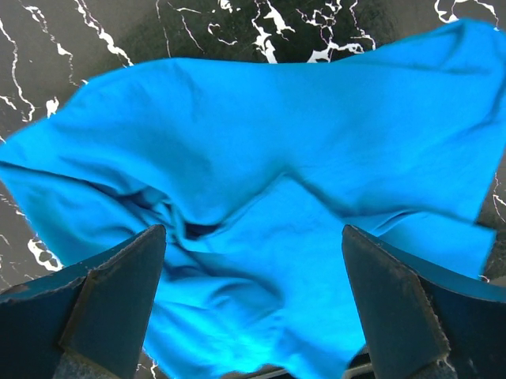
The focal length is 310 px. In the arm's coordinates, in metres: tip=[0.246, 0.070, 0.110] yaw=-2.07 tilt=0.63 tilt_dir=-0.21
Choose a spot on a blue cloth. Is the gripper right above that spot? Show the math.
Blue cloth: at (254, 159)
Going straight down, the gripper lands at: (277, 187)
Gap right in the picture ≈ -0.019 m
Gap up in the picture ≈ 0.020 m
Picture right, in the arm's axes = (cos(yaw), sin(yaw)) = (cos(-2.07), sin(-2.07)) = (-0.479, -0.878)
Picture up, in the arm's axes = (-sin(yaw), cos(yaw)) = (0.878, -0.479)
Move = gap right · picture right + gap up · picture up = -0.019 · (-0.479, -0.878) + 0.020 · (0.878, -0.479) = (0.027, 0.007) m
New position = tip + move = (0.246, 0.070) + (0.027, 0.007) = (0.273, 0.077) m
Length of the move = √(0.027² + 0.007²) = 0.028 m
Lined up (within 0.02 m)? 0.028 ≥ 0.02, so no
